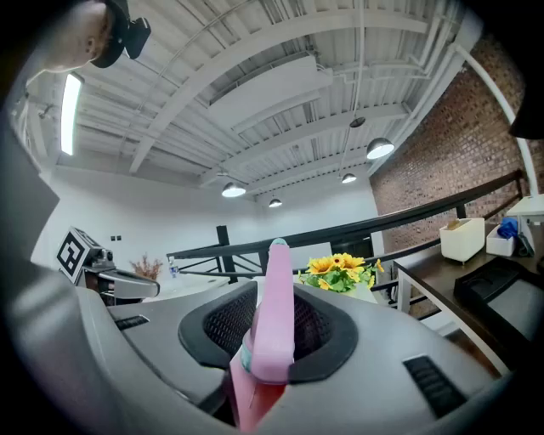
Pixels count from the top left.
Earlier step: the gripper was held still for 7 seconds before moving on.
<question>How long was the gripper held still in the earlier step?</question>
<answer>The gripper was held still for 7 seconds.</answer>
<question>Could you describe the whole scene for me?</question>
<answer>This is a wide-angle view of a bright indoor space with a white beamed ceiling, hanging lamps and a brick wall on one side. Grey equipment with a long pink piece in the middle fills the foreground. Behind it are a dark railing, yellow flowers and a dark-topped table holding a few items.</answer>
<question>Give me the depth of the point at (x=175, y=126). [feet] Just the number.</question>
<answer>5.3</answer>
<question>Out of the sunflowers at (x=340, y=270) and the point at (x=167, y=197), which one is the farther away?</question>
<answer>point at (x=167, y=197)</answer>
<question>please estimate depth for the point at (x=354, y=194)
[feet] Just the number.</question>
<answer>15.8</answer>
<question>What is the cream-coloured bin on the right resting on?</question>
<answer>It is resting on the dark-topped table.</answer>
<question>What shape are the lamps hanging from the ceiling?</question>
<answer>The hanging lamps are rounded, like domes.</answer>
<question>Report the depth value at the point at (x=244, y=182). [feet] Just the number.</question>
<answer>15.3</answer>
